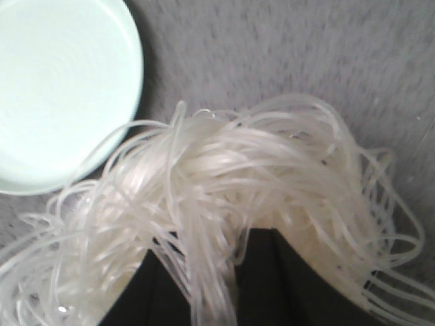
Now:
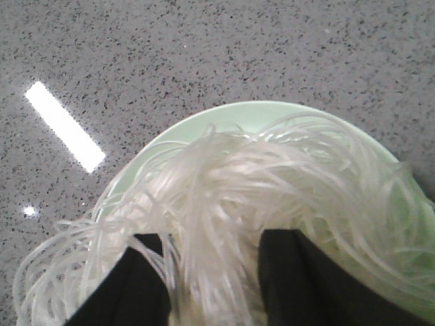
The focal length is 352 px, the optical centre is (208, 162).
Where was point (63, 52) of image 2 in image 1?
out of view
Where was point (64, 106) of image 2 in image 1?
out of view
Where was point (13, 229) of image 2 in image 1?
out of view
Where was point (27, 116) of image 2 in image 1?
out of view
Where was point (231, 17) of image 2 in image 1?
out of view
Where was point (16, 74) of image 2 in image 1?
out of view
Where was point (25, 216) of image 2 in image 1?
out of view
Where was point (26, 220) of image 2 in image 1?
out of view
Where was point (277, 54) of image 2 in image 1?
out of view
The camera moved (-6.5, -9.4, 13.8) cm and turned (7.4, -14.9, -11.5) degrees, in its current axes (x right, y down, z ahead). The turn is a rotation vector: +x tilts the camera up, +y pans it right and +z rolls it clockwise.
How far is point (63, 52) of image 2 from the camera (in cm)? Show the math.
Same point in image 1: out of view, so can't triangulate
Depth by eye ≈ 30.1 cm
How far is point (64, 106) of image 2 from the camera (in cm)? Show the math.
Same point in image 1: out of view, so can't triangulate
Depth by eye ≈ 28.1 cm
